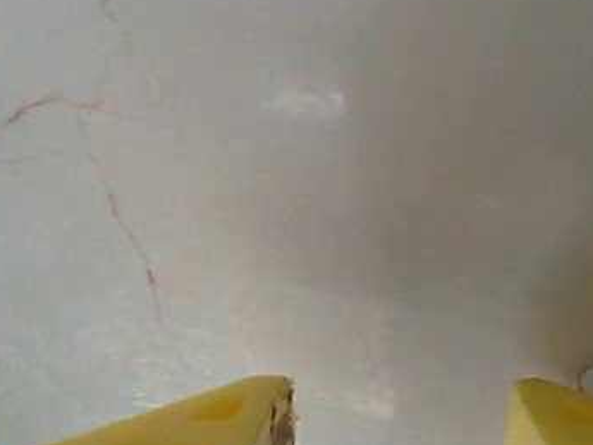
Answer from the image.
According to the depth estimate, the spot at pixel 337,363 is 116 mm from the camera.
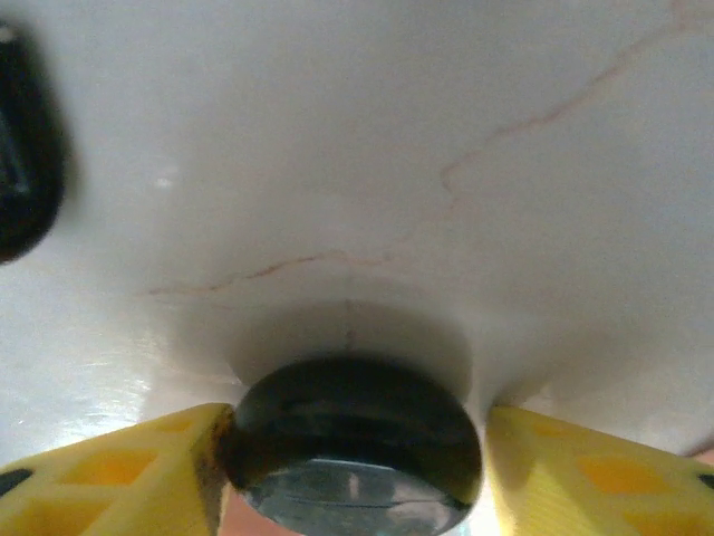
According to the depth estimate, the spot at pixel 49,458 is 67 mm from the camera.
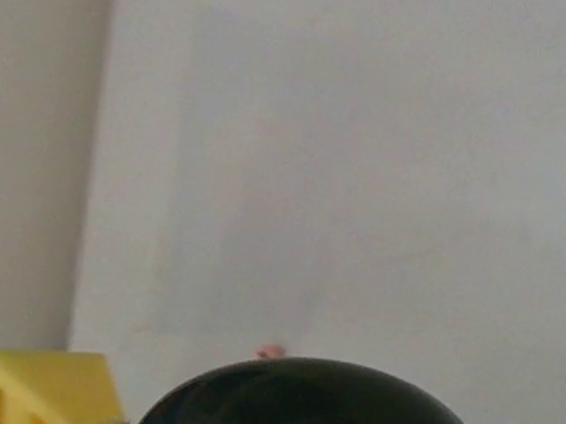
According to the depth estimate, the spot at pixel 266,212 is 397 mm from the camera.
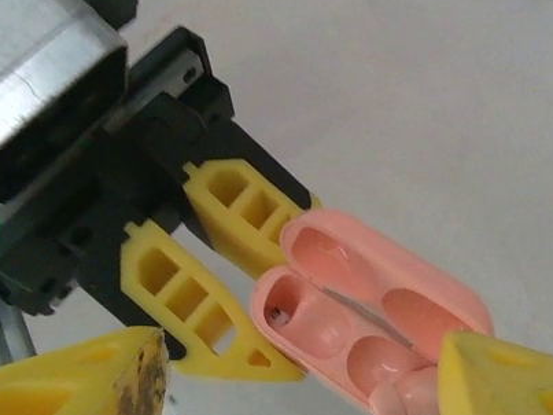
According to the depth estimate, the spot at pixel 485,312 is 129 mm from the camera.
